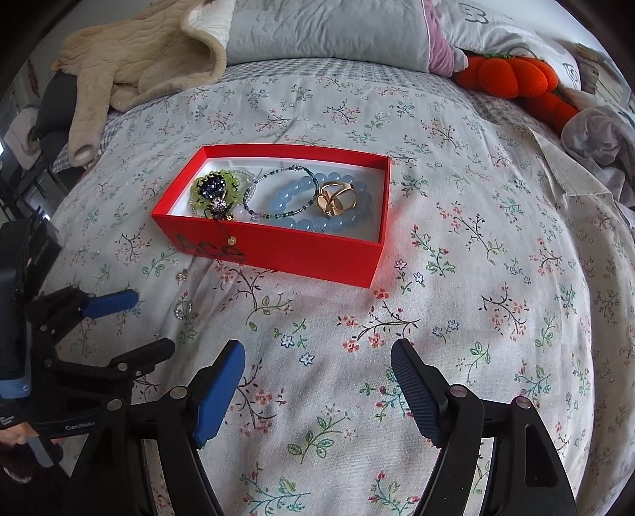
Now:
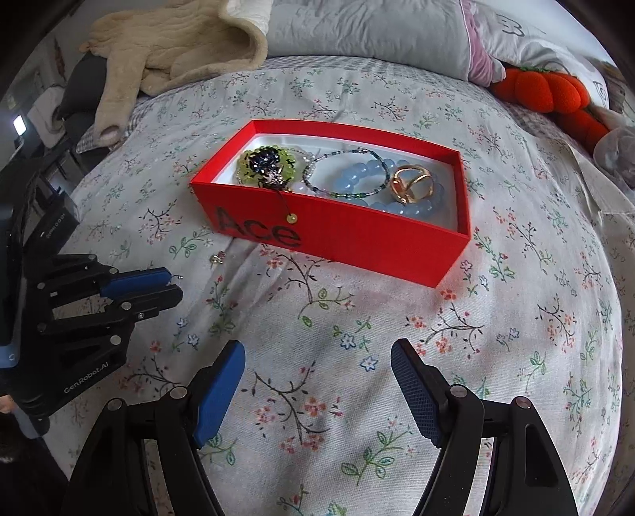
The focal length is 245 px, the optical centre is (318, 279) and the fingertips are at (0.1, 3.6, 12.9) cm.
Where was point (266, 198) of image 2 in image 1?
[210, 225]
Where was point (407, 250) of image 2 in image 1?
[331, 259]
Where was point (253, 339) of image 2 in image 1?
[211, 344]
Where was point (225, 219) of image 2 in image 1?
[184, 242]
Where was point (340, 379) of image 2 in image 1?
[283, 373]
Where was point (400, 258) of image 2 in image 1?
[328, 266]
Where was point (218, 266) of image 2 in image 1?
[183, 282]
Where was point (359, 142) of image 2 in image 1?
[296, 159]
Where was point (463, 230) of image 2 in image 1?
[381, 238]
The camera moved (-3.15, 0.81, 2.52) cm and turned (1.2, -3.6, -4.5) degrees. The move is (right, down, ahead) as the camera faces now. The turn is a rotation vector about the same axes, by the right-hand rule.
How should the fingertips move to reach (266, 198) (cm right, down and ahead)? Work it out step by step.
Same point in image 1: (210, 225)
Lens distortion: too large to triangulate
Depth by eye ≈ 13.3 cm
Right of the camera ≈ -3.0 cm
Down from the camera ≈ -4.7 cm
Offset = (right, down, depth) - fingertips = (-3.0, -4.7, 13.3) - (0.1, 3.6, 12.9) = (-3.1, -8.3, 0.4) cm
Would closing now pinch that exact spot? no
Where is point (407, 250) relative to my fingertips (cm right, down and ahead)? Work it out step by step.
Same point in image 1: (331, 259)
Lens distortion: too large to triangulate
Depth by eye ≈ 13.2 cm
Right of the camera ≈ 5.0 cm
Down from the camera ≈ -1.6 cm
Offset = (right, down, depth) - fingertips = (5.0, -1.6, 13.2) - (0.1, 3.6, 12.9) = (4.9, -5.2, 0.3) cm
Would closing now pinch that exact spot? no
